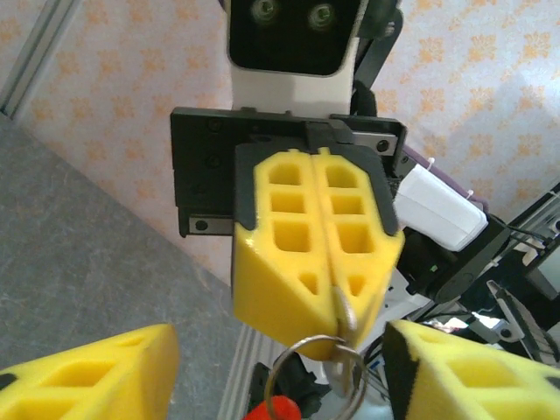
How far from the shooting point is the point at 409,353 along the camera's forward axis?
0.074 m

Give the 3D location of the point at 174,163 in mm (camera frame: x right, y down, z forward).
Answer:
(-41, -19, 138)

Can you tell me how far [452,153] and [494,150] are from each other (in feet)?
0.278

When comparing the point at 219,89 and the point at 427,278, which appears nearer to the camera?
the point at 427,278

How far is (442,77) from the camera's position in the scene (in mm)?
683

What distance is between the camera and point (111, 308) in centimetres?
52.9

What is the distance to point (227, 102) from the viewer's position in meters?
0.733

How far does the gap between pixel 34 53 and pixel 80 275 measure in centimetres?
50.0

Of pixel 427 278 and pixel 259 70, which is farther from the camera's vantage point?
pixel 427 278

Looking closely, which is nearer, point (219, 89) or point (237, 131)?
point (237, 131)

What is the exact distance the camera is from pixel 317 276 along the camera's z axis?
0.090m

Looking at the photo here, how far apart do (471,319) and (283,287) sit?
2.152 feet

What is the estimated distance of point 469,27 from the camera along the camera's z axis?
25.67 inches

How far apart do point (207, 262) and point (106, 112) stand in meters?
0.411

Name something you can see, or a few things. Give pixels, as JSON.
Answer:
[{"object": "red tag", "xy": [280, 409]}, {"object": "keyring", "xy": [308, 379]}]

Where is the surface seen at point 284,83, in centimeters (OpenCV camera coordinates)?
(0.4, -5.2, 14.1)

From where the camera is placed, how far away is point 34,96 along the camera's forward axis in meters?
0.759

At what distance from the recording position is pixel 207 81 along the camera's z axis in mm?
723
